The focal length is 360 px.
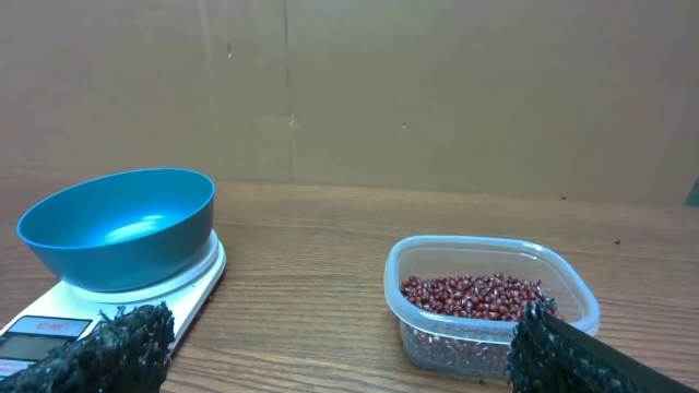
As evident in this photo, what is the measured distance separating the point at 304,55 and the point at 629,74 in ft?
1.588

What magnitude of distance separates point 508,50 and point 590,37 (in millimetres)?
110

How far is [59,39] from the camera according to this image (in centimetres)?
60.0

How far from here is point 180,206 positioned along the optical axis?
424 mm

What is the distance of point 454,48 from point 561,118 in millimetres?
201

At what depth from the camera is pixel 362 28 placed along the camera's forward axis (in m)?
0.535

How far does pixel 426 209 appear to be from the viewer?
1.829 feet

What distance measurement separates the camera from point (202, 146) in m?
0.648

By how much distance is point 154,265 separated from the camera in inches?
12.36

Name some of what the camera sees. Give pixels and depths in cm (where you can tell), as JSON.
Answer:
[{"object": "clear plastic tub", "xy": [488, 302]}, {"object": "white scale", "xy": [45, 321], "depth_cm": 31.3}, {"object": "empty blue bowl", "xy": [118, 227], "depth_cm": 40.6}]

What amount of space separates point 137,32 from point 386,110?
1.409 ft

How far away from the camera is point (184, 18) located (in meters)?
0.560

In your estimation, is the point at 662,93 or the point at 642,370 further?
the point at 662,93

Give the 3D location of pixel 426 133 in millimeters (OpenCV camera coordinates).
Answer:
(132, -101, 586)

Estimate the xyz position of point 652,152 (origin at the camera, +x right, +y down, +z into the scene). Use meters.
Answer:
(0.480, -0.067, 0.551)

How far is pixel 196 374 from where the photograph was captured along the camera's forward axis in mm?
289

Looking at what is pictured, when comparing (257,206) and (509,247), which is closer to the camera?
(509,247)

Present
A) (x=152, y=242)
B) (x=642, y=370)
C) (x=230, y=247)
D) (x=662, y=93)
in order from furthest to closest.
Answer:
(x=662, y=93) → (x=230, y=247) → (x=152, y=242) → (x=642, y=370)
